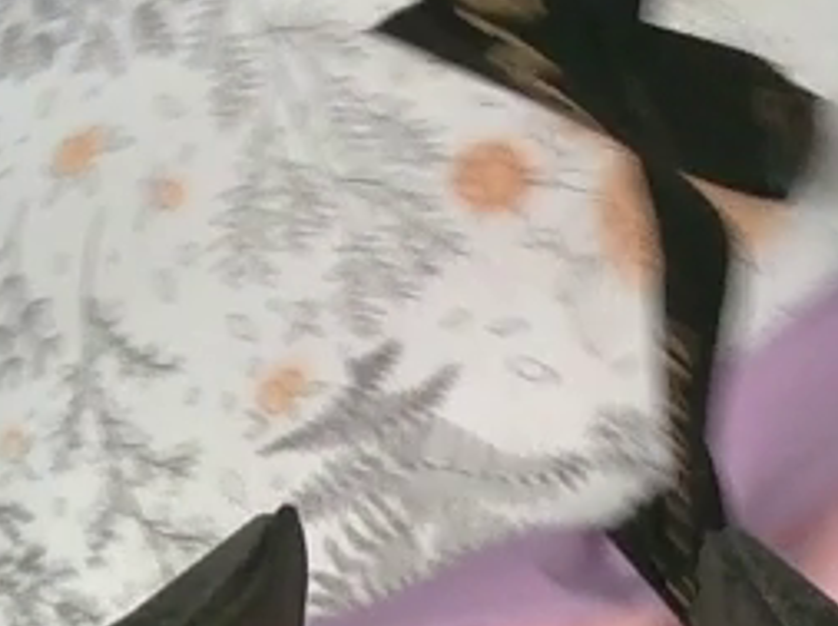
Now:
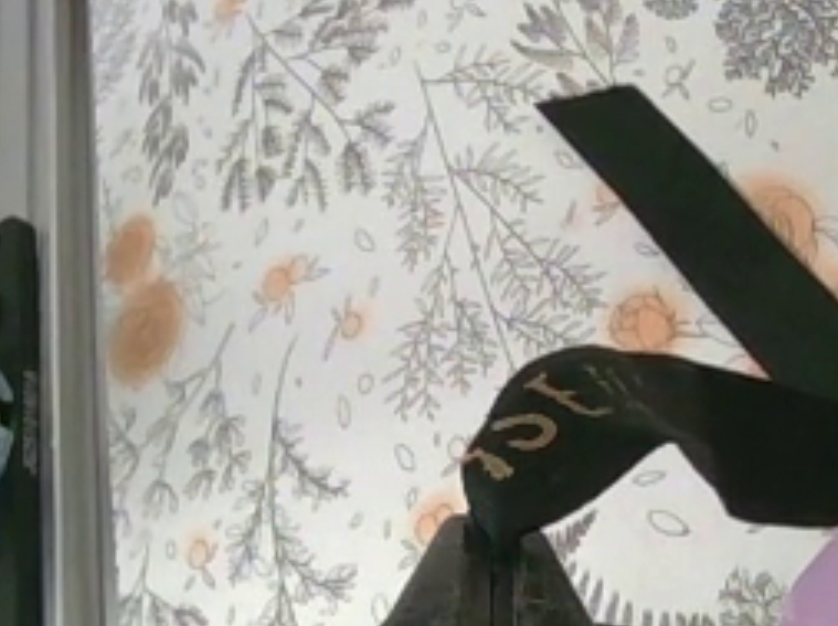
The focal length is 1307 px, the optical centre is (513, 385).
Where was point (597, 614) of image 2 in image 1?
[467, 465]
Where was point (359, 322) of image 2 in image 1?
[175, 192]
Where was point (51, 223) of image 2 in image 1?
out of view
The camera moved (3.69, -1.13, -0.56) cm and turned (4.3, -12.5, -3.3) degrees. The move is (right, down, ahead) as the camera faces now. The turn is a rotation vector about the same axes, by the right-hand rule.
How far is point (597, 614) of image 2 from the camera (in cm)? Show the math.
Match in image 1: (467, 465)
Lens distortion: small
With the camera's turn undone = (467, 465) rotated by (-4.3, 12.5, 3.3) degrees = (748, 572)
Parallax in x = 748 - 597 = 151 px
Pixels from centre = 748 - 513 = 235 px
Depth = (focal length * move right - pixels from centre * move ahead) / parallax = (1307 * 3.69 - 235 * (-0.56)) / 151 = (4822.83 - (-131.6)) / 151 = 4954.43 / 151 = 32.8 cm
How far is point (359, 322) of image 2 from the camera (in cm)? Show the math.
Match in image 1: (175, 192)
Lens distortion: small
With the camera's turn undone = (175, 192) rotated by (-4.3, 12.5, 3.3) degrees = (477, 286)
Parallax in x = 477 - 359 = 118 px
Pixels from centre = 477 - 513 = -36 px
Depth = (focal length * move right - pixels from centre * move ahead) / parallax = (1307 * 3.69 - (-36) * (-0.56)) / 118 = (4822.83 - 20.16) / 118 = 4802.67 / 118 = 40.7 cm
